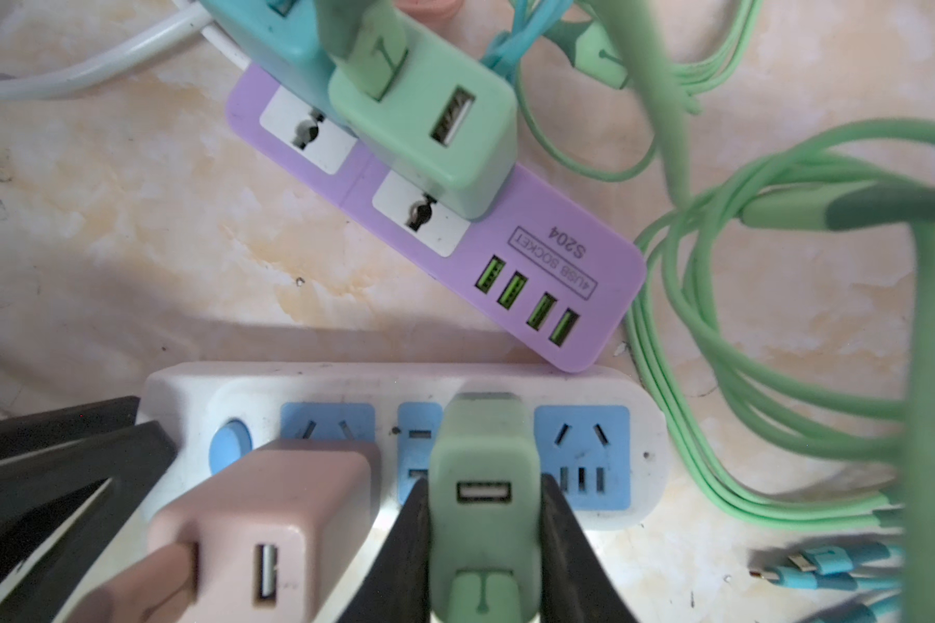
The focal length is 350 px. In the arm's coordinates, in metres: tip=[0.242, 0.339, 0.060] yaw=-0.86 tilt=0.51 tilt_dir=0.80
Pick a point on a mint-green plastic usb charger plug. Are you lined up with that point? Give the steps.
Mint-green plastic usb charger plug: at (483, 459)
Spot straight below the gripper: (480, 495)
Error right in the picture ≈ 0.002 m
Error up in the picture ≈ 0.016 m
Picture right, in the arm's axes = (cos(yaw), sin(yaw)) = (cos(-0.86), sin(-0.86)) = (0.652, -0.758)
Picture up, in the arm's axes = (-sin(yaw), cos(yaw)) = (0.758, 0.652)
Move = error right × picture right + error up × picture up = 0.002 × (0.652, -0.758) + 0.016 × (0.758, 0.652) = (0.013, 0.009) m
Goal = tip + move = (0.242, 0.339) + (0.013, 0.009) = (0.255, 0.348) m
Distance to move = √(0.013² + 0.009²) = 0.016 m
Lined up (within 0.02 m)? 0.016 < 0.02, so yes
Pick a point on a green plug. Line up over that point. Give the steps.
Green plug: at (361, 33)
Spot straight below the gripper: (480, 495)
Error right in the picture ≈ -0.018 m
Error up in the picture ≈ 0.092 m
Picture right, in the arm's axes = (cos(yaw), sin(yaw)) = (cos(-0.86), sin(-0.86)) = (0.652, -0.758)
Picture up, in the arm's axes = (-sin(yaw), cos(yaw)) = (0.758, 0.652)
Move = error right × picture right + error up × picture up = -0.018 × (0.652, -0.758) + 0.092 × (0.758, 0.652) = (0.058, 0.074) m
Goal = tip + move = (0.242, 0.339) + (0.058, 0.074) = (0.300, 0.413) m
Distance to move = √(0.058² + 0.074²) = 0.094 m
Already lined up (within 0.02 m)? 0.094 ≥ 0.02, so no
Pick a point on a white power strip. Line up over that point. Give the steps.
White power strip: at (195, 396)
Spot straight below the gripper: (480, 495)
Error right in the picture ≈ -0.102 m
Error up in the picture ≈ 0.019 m
Picture right, in the arm's axes = (cos(yaw), sin(yaw)) = (cos(-0.86), sin(-0.86)) = (0.652, -0.758)
Picture up, in the arm's axes = (-sin(yaw), cos(yaw)) = (0.758, 0.652)
Move = error right × picture right + error up × picture up = -0.102 × (0.652, -0.758) + 0.019 × (0.758, 0.652) = (-0.052, 0.090) m
Goal = tip + move = (0.242, 0.339) + (-0.052, 0.090) = (0.190, 0.429) m
Distance to move = √((-0.052)² + 0.090²) = 0.104 m
Already lined up (within 0.02 m)? 0.104 ≥ 0.02, so no
